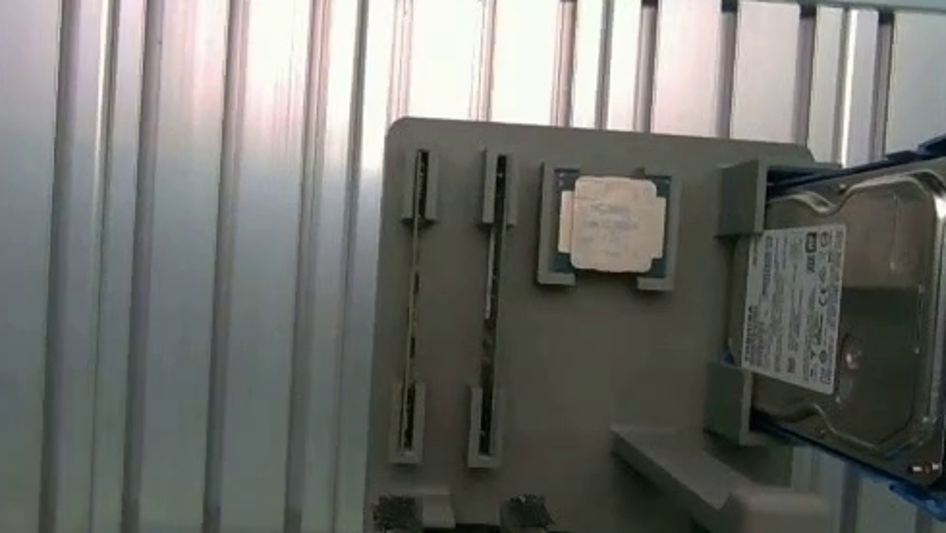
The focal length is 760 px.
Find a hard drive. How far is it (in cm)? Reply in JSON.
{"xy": [869, 333], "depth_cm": 25.3}
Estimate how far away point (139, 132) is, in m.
0.367
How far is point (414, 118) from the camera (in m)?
0.363
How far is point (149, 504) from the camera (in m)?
0.369
